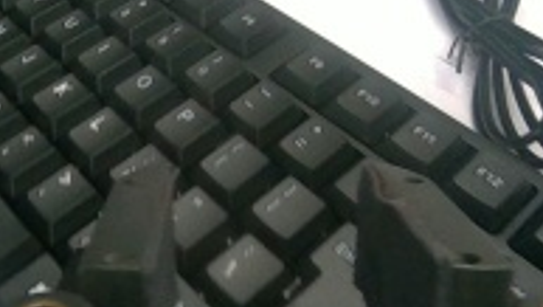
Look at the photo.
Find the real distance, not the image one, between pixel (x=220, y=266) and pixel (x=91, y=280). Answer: About 2.6 inches.
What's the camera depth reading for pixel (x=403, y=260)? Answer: About 3.3 inches.
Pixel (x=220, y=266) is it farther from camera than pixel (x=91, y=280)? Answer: Yep.
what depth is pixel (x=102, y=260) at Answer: About 3.0 inches.
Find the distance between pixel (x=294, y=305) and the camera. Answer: About 5.2 inches.
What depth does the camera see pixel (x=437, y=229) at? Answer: About 3.2 inches.
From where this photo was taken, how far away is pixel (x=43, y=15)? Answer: About 7.7 inches.
